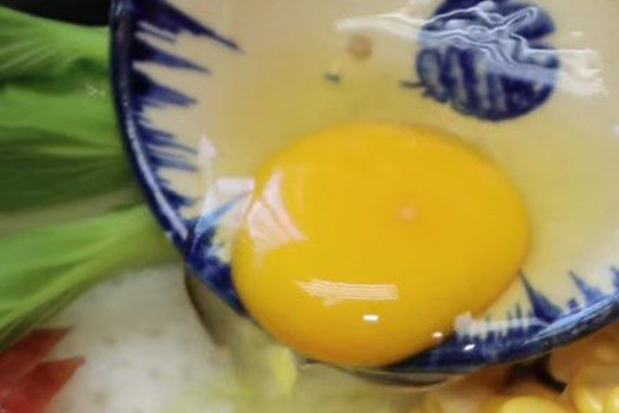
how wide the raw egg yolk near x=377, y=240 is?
about 1.6in
